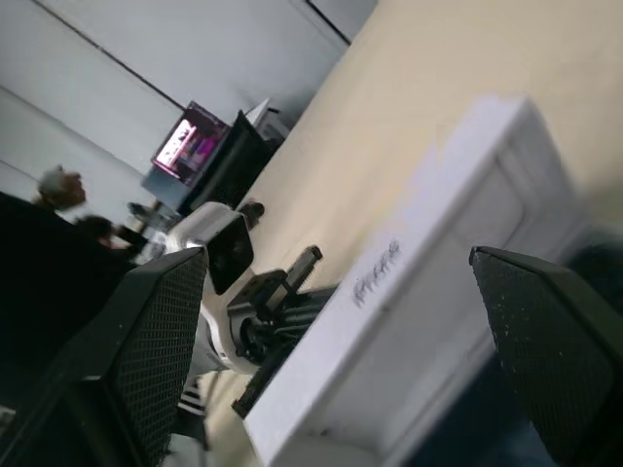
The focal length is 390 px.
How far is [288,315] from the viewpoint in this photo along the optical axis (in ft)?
0.81

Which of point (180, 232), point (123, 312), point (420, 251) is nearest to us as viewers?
point (123, 312)

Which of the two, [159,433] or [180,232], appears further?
[180,232]

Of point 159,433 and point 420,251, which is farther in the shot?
point 420,251

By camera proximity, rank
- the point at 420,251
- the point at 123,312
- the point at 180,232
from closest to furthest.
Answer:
the point at 123,312
the point at 420,251
the point at 180,232

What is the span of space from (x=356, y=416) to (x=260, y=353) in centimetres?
10.4

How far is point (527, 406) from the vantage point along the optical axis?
0.264 ft

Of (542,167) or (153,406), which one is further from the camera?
(542,167)

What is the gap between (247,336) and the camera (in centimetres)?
25.2

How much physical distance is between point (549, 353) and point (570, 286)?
1.3 cm

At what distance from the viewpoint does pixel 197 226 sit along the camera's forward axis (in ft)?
0.81

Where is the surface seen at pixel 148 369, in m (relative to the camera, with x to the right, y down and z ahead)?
(-0.027, 0.024, 0.066)

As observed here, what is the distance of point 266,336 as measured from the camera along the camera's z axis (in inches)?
9.73

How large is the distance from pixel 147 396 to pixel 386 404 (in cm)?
12.6

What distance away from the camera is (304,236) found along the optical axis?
18.64 inches

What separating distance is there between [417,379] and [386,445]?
3.7 centimetres

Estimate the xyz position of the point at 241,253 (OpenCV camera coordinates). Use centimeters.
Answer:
(-4.4, 1.4, 26.0)

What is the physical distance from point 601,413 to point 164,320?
0.250 ft

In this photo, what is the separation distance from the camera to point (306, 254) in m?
0.28

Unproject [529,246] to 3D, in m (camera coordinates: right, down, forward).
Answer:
(0.096, 0.006, 0.165)

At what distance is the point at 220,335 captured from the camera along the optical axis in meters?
0.25

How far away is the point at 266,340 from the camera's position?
247 millimetres
